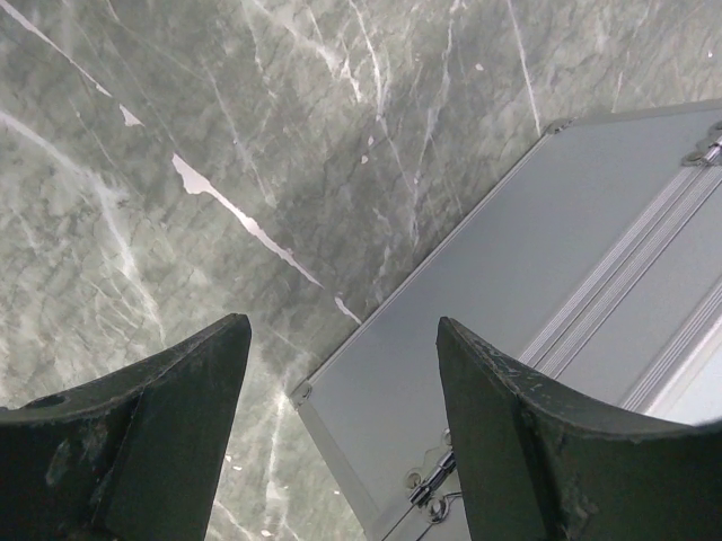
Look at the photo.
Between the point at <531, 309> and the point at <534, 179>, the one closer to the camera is the point at <531, 309>.
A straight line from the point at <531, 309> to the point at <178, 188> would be 17.4 centimeters long.
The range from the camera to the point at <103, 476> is 7.3 centimeters.
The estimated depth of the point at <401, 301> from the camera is 26.0 centimeters.
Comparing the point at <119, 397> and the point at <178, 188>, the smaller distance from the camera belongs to the point at <119, 397>.
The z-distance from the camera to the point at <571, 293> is 19.0 centimeters.
